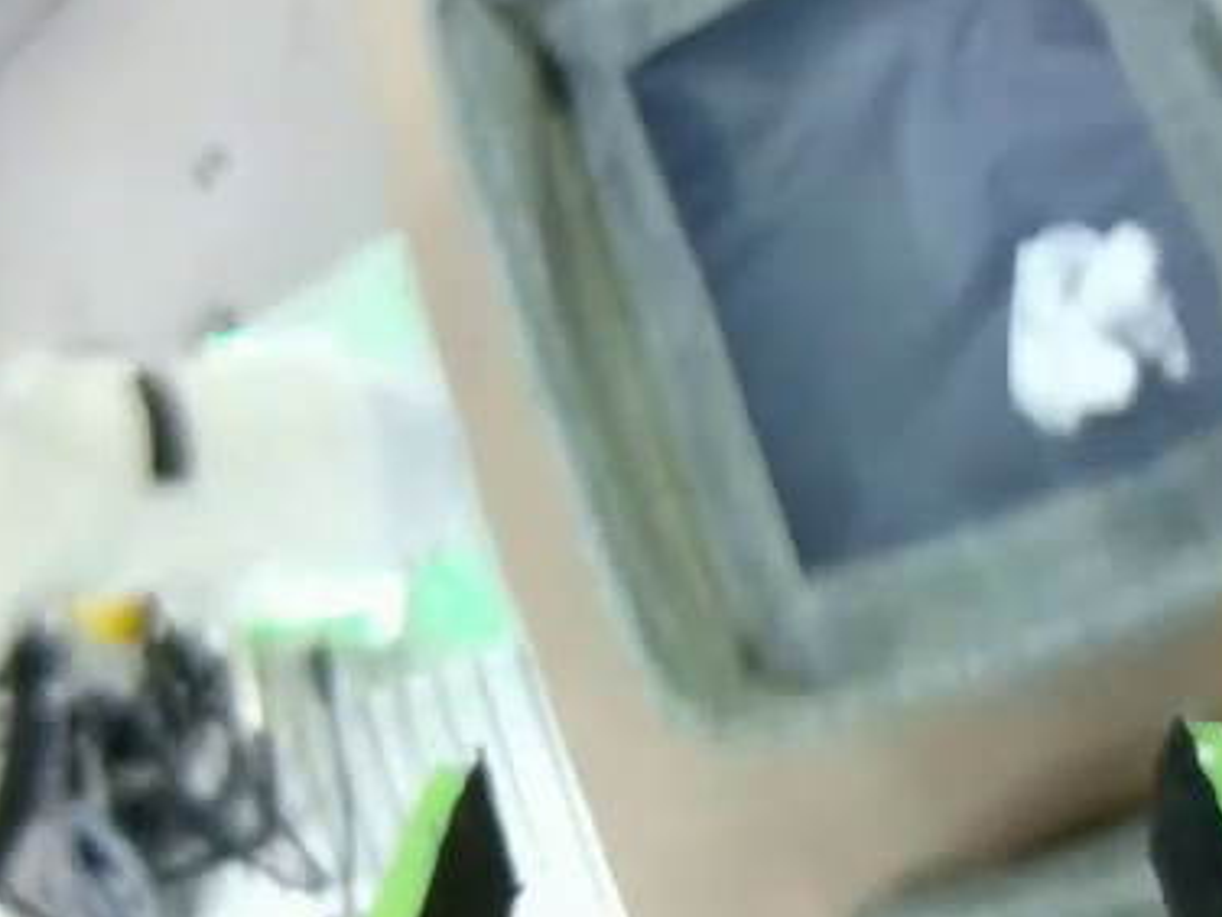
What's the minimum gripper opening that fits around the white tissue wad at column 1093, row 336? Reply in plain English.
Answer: About 53 mm across.
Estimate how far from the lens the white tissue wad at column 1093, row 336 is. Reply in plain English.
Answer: The depth is 344 mm.
